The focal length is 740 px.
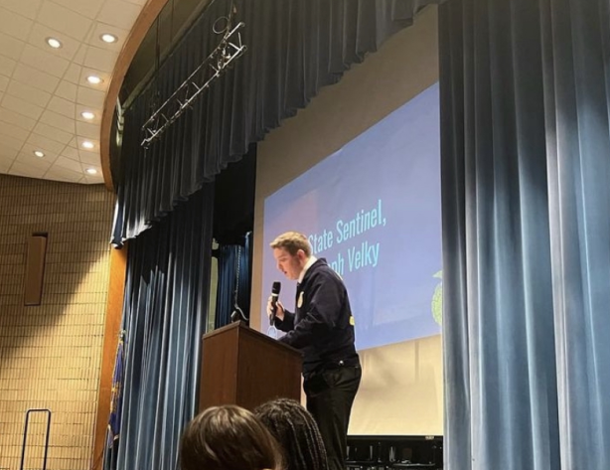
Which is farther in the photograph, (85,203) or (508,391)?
(85,203)

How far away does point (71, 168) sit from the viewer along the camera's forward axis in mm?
9469

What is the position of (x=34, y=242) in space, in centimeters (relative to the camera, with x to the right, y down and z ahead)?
(-356, 11, 984)

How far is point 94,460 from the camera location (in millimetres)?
9112

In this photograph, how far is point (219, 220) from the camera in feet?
29.3

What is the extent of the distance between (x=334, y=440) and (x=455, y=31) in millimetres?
2998

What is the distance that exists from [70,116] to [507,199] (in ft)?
17.6

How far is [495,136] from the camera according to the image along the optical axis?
4093 mm

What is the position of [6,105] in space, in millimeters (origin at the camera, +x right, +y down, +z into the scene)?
(-3097, -1334, 7854)

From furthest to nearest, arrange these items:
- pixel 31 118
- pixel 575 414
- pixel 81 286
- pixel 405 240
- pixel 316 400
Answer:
1. pixel 81 286
2. pixel 31 118
3. pixel 405 240
4. pixel 575 414
5. pixel 316 400

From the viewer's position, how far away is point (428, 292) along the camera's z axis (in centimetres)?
472

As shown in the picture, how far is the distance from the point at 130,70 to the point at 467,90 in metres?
5.20

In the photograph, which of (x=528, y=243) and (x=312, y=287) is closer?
(x=312, y=287)

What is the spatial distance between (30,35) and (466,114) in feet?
13.3

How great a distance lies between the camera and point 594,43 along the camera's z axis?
363 cm

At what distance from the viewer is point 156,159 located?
796 cm

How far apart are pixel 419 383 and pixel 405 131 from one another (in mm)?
1758

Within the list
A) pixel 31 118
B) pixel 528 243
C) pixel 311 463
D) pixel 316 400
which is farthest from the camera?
pixel 31 118

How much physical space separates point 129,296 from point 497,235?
252 inches

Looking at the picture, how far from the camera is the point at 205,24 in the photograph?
22.2 feet

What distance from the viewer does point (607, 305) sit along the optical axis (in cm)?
322

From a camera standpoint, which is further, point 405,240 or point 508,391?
point 405,240

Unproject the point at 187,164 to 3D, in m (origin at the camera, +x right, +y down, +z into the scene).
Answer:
(-1.13, -0.67, 7.17)
